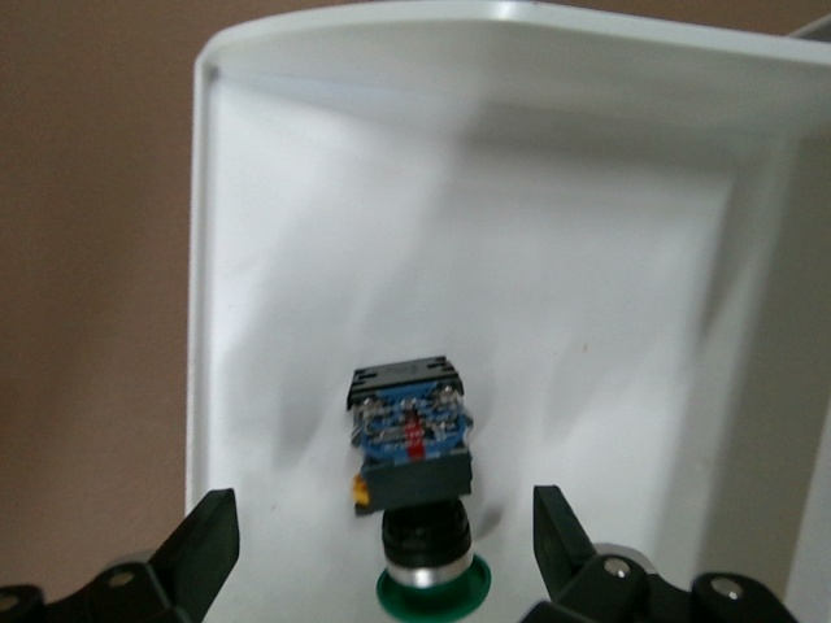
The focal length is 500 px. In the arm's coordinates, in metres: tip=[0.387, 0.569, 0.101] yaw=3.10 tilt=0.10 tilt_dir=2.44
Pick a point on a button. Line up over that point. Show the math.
Button: at (409, 448)
Going straight down, the gripper lands at: (385, 496)
Offset right in the image ≈ 0.008 m
Offset up in the image ≈ 0.020 m
Image right, in the arm's axes = (cos(yaw), sin(yaw)) = (cos(3.10), sin(3.10)) = (-0.999, 0.042)
Image up, in the arm's axes = (-sin(yaw), cos(yaw)) = (-0.042, -0.999)
Move = offset right * image right + offset up * image up = 0.008 * (-0.999, 0.042) + 0.020 * (-0.042, -0.999) = (-0.009, -0.020) m
Target = tip + move = (0.387, 0.569) + (-0.009, -0.020) = (0.378, 0.549) m
Length of the move = sqrt((-0.009)^2 + (-0.020)^2) = 0.022 m
Lined up already (within 0.02 m)? 0.022 >= 0.02, so no
